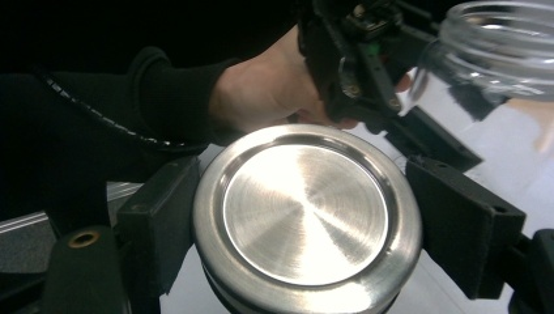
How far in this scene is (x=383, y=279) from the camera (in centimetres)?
6.7

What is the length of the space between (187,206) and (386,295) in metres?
0.055

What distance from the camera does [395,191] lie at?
0.082m

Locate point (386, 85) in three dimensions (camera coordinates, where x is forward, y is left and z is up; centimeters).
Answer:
(13.8, -5.4, 3.5)

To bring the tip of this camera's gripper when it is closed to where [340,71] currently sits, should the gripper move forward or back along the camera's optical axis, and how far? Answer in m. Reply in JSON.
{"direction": "forward", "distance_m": 0.023}

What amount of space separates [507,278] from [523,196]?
0.296 m

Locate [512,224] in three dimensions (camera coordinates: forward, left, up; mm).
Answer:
(63, -53, -15)

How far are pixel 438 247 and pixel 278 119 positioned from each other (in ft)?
0.500

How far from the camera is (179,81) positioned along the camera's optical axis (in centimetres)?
23.4

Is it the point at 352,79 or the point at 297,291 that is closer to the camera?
the point at 297,291

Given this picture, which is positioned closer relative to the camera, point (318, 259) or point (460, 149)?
point (318, 259)

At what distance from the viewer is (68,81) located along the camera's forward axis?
26.1 cm

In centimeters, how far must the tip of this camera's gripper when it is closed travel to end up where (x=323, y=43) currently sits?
8.1

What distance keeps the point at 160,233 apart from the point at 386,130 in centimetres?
11.6

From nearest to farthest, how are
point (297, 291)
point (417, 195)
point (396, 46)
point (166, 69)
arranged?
point (297, 291) → point (417, 195) → point (396, 46) → point (166, 69)

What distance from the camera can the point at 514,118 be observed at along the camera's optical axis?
1.309ft

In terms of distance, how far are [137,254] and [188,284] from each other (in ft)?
0.610

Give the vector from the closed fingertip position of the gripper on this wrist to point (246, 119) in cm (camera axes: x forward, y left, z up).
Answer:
(11.6, 3.3, 3.6)

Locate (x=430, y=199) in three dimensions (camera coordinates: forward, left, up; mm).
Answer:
(80, -44, -12)

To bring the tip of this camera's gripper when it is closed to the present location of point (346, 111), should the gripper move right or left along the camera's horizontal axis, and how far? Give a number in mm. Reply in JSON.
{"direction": "right", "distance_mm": 24}

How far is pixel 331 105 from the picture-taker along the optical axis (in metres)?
0.136

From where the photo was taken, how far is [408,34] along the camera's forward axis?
0.173 m

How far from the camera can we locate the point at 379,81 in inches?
5.46

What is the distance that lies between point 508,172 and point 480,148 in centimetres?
4.4

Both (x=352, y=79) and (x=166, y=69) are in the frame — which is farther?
(x=166, y=69)

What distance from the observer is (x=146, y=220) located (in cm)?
6.1

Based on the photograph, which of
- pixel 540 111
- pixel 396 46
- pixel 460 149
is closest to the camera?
pixel 460 149
